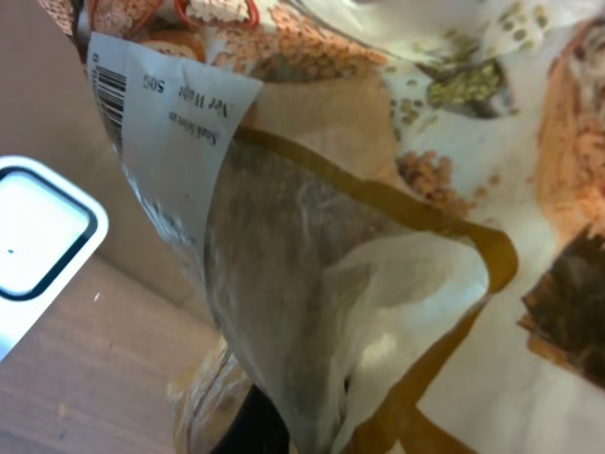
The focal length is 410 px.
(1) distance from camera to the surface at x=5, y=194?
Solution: 0.291 metres.
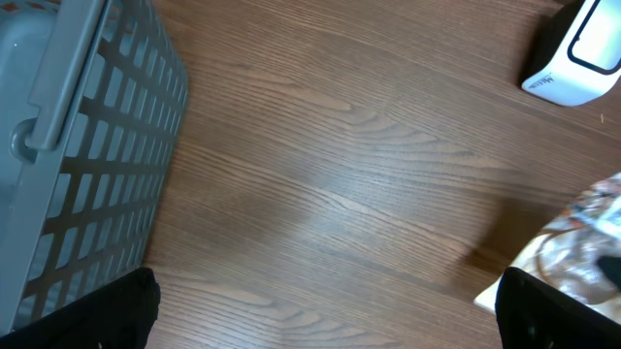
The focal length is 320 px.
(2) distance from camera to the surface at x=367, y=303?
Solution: 0.428 metres.
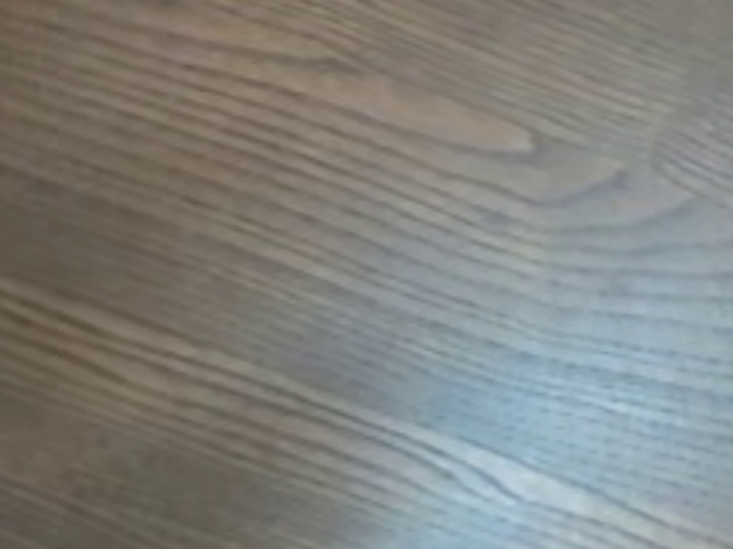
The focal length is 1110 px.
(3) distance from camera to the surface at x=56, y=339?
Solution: 0.422 metres.
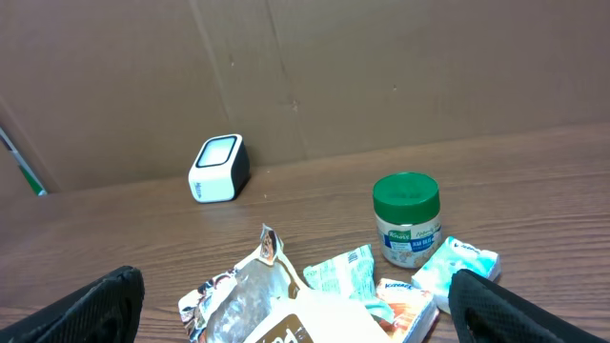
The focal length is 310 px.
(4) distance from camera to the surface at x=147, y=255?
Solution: 0.473 metres.
